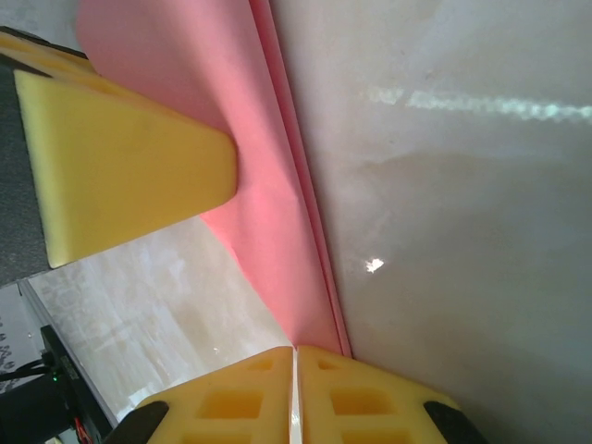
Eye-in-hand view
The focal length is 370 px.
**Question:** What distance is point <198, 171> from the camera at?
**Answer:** 7.2 centimetres.

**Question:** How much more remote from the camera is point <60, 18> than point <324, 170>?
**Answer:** Point <60, 18> is farther by 8.4 centimetres.

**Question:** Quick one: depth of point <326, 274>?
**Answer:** 7.9 centimetres from the camera.

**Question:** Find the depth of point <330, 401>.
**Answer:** The camera is 6.4 centimetres from point <330, 401>.

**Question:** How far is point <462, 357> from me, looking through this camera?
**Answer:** It's about 6.4 centimetres away.

